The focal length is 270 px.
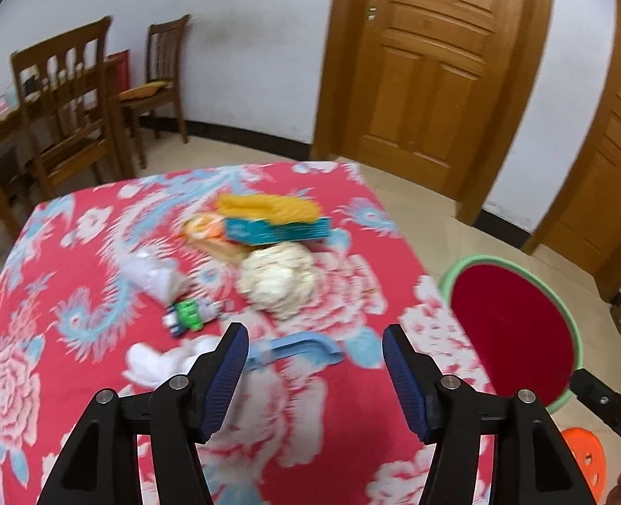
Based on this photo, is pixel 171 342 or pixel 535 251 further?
pixel 535 251

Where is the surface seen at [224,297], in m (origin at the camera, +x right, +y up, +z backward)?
(-0.077, -0.040, -0.232)

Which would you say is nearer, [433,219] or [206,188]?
[206,188]

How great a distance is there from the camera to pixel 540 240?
1.122 m

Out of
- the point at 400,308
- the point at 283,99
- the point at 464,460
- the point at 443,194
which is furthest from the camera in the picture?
the point at 443,194

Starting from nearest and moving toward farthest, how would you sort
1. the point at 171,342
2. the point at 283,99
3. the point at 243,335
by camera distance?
the point at 243,335 → the point at 171,342 → the point at 283,99

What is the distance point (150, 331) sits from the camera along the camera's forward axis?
0.648ft

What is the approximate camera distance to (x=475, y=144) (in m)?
1.211

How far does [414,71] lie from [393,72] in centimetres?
11.8

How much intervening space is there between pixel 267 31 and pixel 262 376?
1.572 m

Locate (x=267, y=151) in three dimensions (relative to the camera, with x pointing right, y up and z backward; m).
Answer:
(-0.272, 0.632, -1.605)

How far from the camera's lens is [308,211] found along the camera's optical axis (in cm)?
21.7

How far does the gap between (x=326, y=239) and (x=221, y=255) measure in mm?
113

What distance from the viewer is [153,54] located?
1.273m

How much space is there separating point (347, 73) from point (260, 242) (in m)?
1.392

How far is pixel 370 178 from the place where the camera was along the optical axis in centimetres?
150.6

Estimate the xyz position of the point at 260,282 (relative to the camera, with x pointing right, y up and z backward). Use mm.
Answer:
(-37, -22, -199)

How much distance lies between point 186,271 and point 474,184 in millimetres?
1409

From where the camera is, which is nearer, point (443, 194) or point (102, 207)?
point (102, 207)

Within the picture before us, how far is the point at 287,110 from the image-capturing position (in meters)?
1.387

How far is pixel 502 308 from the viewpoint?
1.222ft

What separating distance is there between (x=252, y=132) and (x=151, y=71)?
95.2cm

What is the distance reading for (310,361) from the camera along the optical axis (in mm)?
199
